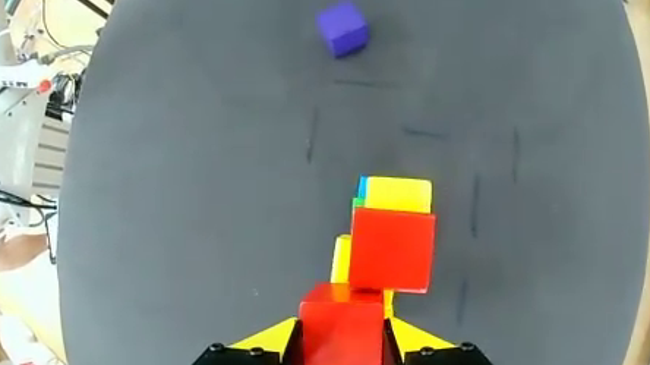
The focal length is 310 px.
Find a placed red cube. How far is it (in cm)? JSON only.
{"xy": [391, 241], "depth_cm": 11.2}
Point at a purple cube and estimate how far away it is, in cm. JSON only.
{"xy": [341, 25], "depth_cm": 20.5}
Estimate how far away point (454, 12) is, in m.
0.228
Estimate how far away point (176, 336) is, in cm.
24.1
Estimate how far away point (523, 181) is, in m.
0.221
